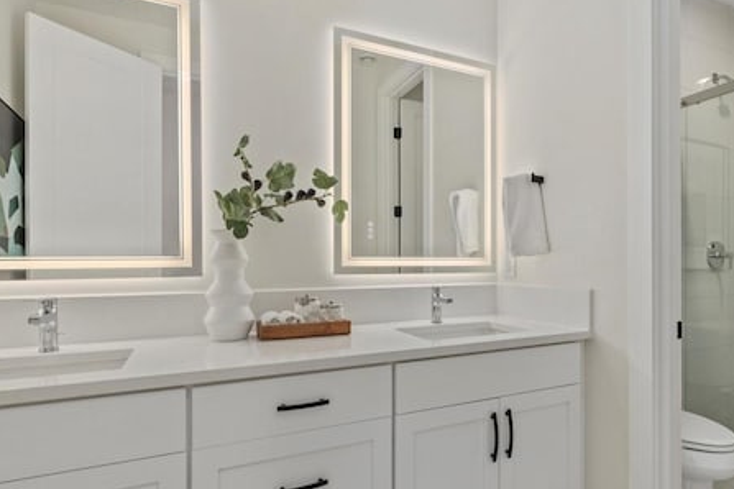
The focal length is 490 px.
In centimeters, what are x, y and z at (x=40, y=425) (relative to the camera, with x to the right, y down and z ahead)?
(-63, 36, 103)

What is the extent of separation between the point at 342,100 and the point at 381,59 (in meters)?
0.26

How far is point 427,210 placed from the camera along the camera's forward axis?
210 cm

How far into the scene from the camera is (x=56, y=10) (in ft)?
5.32

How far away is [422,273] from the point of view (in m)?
2.08

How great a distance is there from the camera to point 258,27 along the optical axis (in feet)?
6.02

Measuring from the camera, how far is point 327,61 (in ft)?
6.34

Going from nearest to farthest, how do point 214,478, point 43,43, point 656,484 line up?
point 214,478 < point 656,484 < point 43,43

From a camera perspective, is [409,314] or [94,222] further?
[409,314]

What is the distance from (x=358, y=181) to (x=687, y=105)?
1.84 meters

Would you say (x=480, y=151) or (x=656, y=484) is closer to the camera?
(x=656, y=484)

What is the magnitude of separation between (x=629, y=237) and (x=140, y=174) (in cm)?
158

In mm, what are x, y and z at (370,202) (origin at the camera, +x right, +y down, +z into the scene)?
(23, -167, 1988)

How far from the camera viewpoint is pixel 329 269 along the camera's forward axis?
1.91 m

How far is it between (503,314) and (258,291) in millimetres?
1031

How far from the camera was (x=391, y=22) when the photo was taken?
2.05m

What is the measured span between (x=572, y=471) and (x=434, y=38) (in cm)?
181

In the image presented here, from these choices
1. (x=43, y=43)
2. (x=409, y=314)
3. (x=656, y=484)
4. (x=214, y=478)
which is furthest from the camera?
(x=409, y=314)

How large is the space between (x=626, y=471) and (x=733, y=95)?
2043 mm

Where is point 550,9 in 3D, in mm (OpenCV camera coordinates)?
(726, -923, 1861)

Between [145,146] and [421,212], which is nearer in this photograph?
[145,146]

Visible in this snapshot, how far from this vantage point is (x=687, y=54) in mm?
2414

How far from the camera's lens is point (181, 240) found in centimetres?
172
